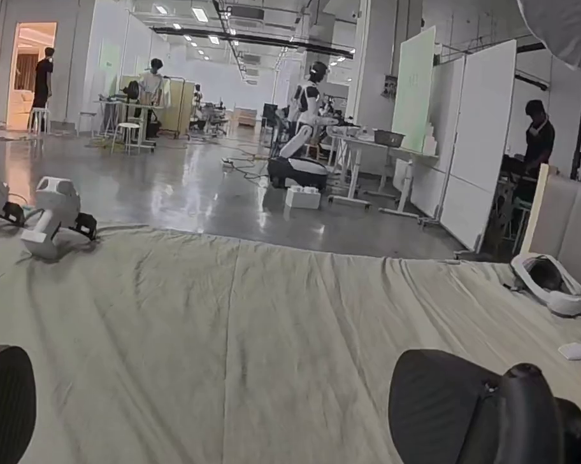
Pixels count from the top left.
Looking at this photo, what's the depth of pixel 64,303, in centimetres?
55.9 cm
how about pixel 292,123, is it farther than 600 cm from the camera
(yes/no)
no
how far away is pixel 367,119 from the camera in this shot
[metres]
5.776 m
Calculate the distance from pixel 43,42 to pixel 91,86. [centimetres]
154.1 cm
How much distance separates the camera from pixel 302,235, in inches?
113.7 in
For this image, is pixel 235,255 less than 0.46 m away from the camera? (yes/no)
no
